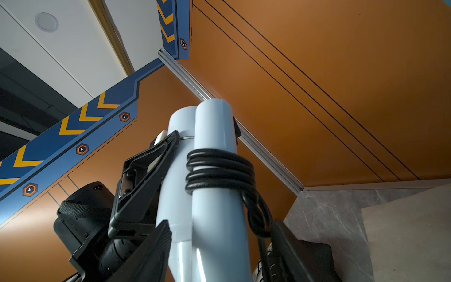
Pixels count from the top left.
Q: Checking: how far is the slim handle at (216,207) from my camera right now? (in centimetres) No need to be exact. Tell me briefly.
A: Roughly 9 centimetres from the viewpoint.
